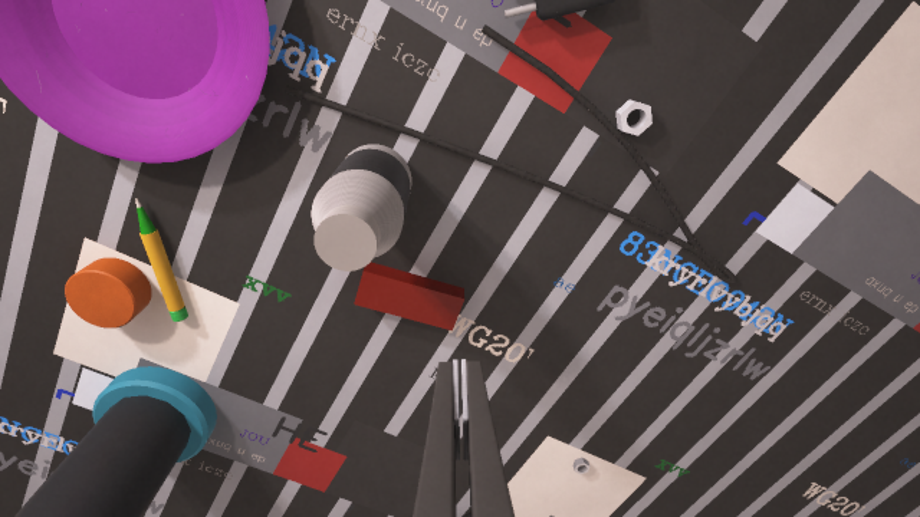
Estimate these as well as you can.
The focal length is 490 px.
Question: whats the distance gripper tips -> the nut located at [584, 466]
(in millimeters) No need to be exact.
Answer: 380

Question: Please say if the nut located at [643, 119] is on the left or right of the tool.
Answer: right

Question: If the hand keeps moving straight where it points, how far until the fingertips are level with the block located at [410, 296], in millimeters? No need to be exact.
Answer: 181

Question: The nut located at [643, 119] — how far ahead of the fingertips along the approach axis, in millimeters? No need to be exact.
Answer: 221

